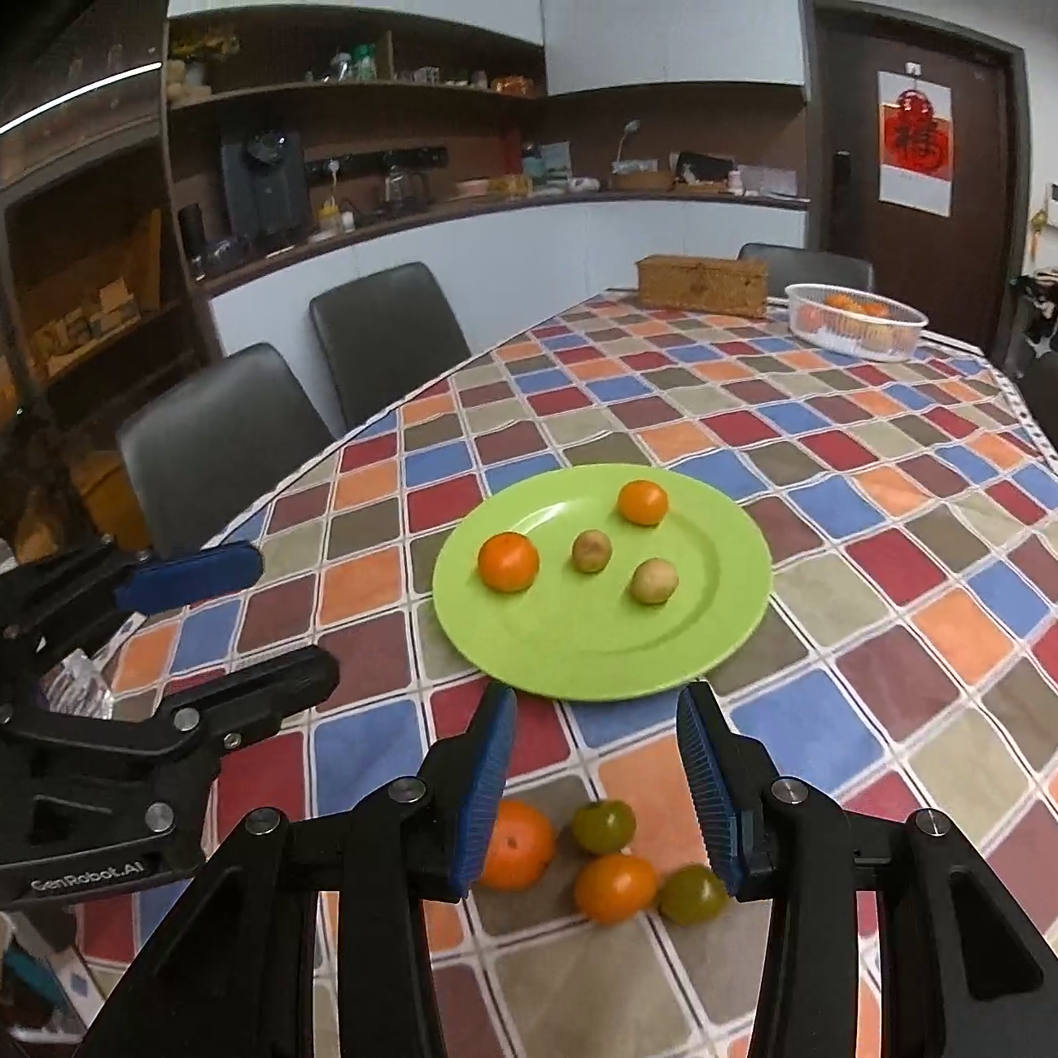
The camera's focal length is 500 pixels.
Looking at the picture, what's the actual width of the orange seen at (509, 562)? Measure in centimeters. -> Approximately 3.9 cm.
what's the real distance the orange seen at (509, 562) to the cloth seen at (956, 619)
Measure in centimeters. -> It comes to 30.8 cm.
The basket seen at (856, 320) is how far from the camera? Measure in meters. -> That's 0.634 m.
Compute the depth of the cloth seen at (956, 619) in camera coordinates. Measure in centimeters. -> 28.3 cm, roughly.
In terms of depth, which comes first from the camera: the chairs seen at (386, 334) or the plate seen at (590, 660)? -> The plate, by the look of it.
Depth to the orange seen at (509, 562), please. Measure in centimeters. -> It's roughly 30.6 cm from the lens.
